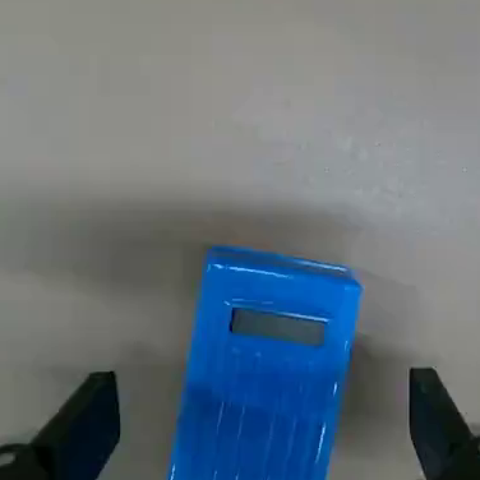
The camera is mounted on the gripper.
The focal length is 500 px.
How far is the eraser near (x=266, y=372) from the end of the gripper fingers? Use centimetres. Answer: 0.4 centimetres
